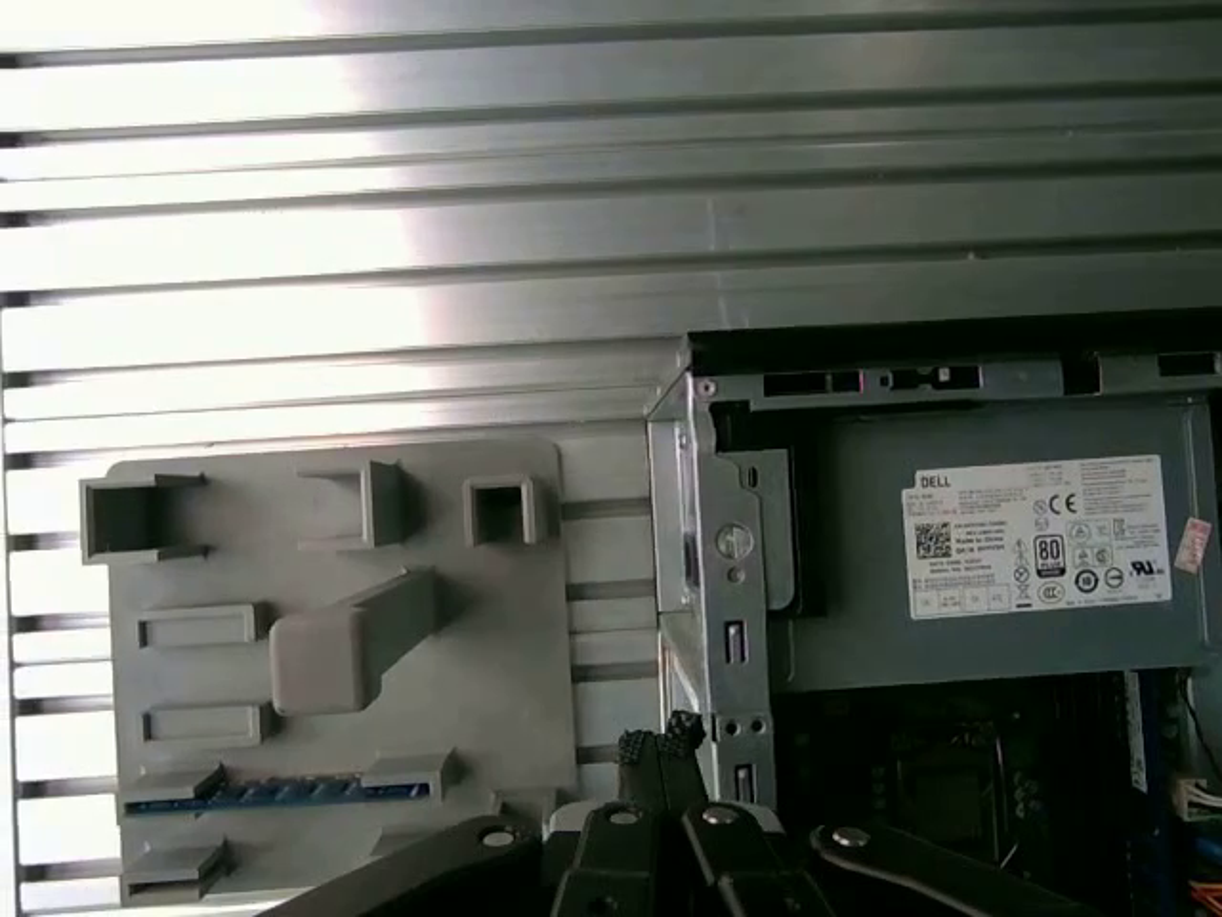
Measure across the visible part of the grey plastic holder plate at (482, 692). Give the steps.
Actual size ≈ 21.7 cm
Edge pixels: (114, 681), (568, 654)
Size in the image = √((568 - 114)² + (681 - 654)²) = 455 px
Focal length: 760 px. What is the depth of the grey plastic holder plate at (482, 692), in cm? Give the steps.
Depth = focal length · actual size / size in the image = 760 · 21.7 / 455 = 36.2 cm
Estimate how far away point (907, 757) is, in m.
0.350
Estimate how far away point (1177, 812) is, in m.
0.336
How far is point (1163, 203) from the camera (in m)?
0.379
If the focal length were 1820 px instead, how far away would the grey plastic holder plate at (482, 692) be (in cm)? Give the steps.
Depth = focal length · actual size / size in the image = 1820 · 21.7 / 455 = 86.8 cm
